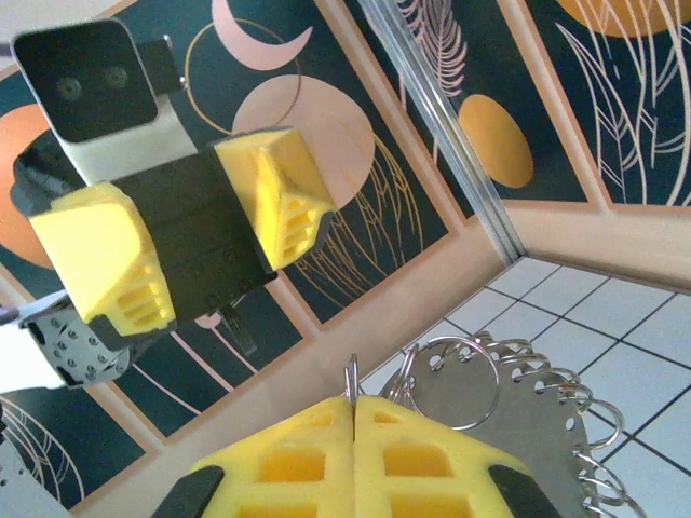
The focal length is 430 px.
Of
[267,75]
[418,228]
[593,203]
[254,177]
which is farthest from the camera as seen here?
[418,228]

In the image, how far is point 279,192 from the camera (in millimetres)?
130

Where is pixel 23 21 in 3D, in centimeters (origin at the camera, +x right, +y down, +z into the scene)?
(-46.9, -35.3, 61.7)

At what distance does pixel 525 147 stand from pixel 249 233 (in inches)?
23.21

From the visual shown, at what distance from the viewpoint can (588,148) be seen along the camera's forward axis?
0.549 meters

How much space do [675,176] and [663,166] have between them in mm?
16

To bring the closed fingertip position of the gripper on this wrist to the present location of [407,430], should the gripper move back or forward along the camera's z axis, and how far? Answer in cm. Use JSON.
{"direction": "back", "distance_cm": 1.9}

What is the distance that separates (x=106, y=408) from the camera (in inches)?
29.15

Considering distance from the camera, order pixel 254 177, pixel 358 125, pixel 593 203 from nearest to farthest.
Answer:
1. pixel 254 177
2. pixel 593 203
3. pixel 358 125

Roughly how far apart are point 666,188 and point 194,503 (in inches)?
23.39

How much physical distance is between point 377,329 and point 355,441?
780mm

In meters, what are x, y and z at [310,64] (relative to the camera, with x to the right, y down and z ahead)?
(-0.060, -0.343, 0.731)

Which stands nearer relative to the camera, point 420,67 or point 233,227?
point 233,227

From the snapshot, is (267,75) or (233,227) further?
(267,75)

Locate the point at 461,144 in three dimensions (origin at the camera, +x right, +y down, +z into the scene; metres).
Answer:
(0.217, -0.222, 0.792)

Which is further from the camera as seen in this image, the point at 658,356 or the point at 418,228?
the point at 418,228

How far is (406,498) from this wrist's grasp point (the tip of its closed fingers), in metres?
0.036

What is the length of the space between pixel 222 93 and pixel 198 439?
0.620 m

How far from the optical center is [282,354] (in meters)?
0.803

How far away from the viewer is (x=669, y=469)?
0.372 m

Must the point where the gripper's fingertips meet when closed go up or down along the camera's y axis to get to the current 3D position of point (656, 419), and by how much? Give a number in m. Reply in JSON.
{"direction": "down", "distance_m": 0.119}

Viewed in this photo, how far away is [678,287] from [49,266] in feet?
3.047

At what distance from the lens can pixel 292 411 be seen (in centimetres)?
82.5

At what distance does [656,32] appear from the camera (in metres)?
0.394

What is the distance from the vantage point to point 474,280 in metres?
0.874

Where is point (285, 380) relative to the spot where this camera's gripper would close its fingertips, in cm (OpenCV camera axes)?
(-11.6, 18.8, 71.9)

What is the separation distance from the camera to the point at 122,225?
113 mm
